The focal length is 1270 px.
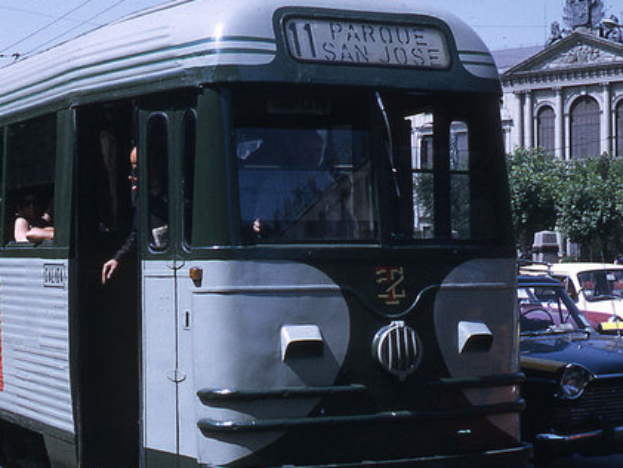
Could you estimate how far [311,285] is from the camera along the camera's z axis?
6.96 meters

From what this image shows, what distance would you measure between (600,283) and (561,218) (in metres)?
54.0

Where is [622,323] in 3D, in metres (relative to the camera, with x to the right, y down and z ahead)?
(3.41, 0.99, 14.19)

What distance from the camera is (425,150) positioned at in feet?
24.7

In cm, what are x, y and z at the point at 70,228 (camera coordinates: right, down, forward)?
(-156, -3, 816)

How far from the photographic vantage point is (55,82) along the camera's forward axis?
28.1 ft

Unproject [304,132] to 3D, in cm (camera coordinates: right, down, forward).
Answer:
(-4, -57, 713)

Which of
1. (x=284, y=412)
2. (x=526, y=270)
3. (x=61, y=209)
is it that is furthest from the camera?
(x=526, y=270)

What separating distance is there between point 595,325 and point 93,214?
35.9ft

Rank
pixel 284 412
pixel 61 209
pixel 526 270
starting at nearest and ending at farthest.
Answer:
pixel 284 412, pixel 61 209, pixel 526 270

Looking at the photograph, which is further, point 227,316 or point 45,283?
point 45,283

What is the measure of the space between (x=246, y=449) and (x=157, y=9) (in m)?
2.91

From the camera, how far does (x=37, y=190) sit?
28.8 ft

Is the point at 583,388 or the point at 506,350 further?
the point at 583,388

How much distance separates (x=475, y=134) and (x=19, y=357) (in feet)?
11.9

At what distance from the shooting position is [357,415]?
6999 mm

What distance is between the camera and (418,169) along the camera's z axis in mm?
7444

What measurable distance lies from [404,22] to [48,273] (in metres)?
2.89

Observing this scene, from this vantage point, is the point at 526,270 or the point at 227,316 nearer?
the point at 227,316

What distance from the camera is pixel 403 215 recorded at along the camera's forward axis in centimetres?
732

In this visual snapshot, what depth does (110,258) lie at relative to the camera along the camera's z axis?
27.0ft

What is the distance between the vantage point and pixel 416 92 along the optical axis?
7.46 metres

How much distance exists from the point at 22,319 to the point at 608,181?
64436 millimetres
